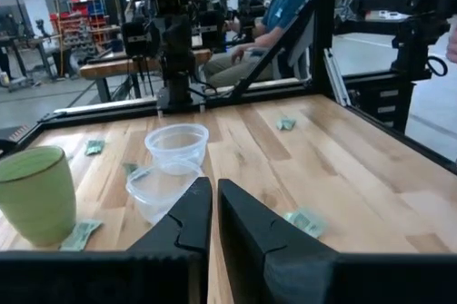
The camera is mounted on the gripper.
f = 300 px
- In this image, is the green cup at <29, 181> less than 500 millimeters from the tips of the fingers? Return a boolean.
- True
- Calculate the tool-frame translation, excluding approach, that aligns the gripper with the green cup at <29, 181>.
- Left 191 millimeters, down 96 millimeters
